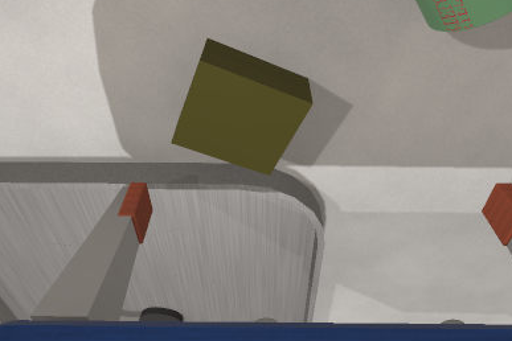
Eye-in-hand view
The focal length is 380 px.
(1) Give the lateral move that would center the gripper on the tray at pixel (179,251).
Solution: left: 5 cm
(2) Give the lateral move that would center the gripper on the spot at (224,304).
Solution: left: 4 cm
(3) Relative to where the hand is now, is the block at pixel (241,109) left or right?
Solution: left
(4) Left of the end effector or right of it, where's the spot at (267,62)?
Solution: left
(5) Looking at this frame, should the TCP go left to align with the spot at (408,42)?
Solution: no
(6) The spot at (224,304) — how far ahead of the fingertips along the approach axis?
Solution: approx. 2 cm
